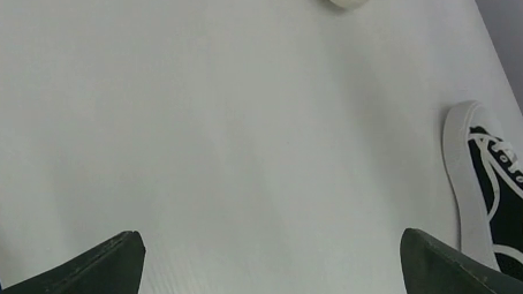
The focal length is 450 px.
- How far left or right should I steer the arm to line up with the shoe near [508, 212]? Round it.
- Right by 25 centimeters.
- In gripper-forward terms, how far away is the shoe near [508, 212] from the tips? Round it.
- 20 centimeters.
